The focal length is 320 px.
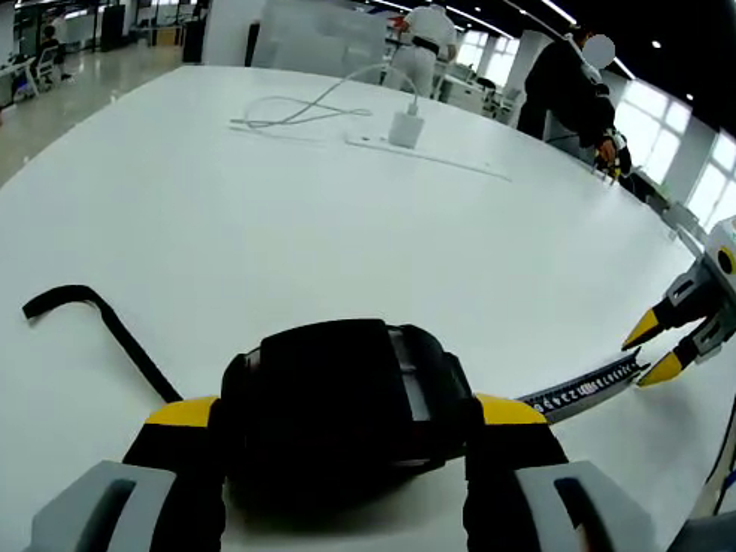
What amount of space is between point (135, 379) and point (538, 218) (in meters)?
0.499

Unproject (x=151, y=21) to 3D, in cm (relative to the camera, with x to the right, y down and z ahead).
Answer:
(-357.0, -415.5, 296.9)

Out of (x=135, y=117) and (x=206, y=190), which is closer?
(x=206, y=190)

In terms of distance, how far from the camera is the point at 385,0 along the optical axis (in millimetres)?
4404

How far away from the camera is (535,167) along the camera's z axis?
666 mm

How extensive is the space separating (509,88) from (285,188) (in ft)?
19.304

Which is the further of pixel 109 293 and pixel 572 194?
pixel 572 194

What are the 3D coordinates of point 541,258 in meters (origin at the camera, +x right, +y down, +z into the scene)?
(0.203, -0.017, 0.332)

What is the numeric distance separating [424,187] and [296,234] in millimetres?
200

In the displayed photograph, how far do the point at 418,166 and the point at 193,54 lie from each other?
512.9cm

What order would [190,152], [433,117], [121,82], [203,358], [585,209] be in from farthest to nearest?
[121,82]
[433,117]
[585,209]
[190,152]
[203,358]

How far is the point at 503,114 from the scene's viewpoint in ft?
14.092

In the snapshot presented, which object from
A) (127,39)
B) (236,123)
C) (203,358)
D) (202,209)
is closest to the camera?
(203,358)

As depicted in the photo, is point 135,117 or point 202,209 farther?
point 135,117

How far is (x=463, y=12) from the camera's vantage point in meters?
4.351

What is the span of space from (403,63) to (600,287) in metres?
2.400

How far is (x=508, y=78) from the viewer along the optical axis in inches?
187.71

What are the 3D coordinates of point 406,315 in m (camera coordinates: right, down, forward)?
(0.027, 0.027, 0.215)

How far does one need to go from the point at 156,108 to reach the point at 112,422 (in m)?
0.513

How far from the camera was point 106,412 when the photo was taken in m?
0.105

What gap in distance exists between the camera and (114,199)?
213 mm

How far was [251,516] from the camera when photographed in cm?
10.0

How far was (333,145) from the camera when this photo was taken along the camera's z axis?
40.6 cm
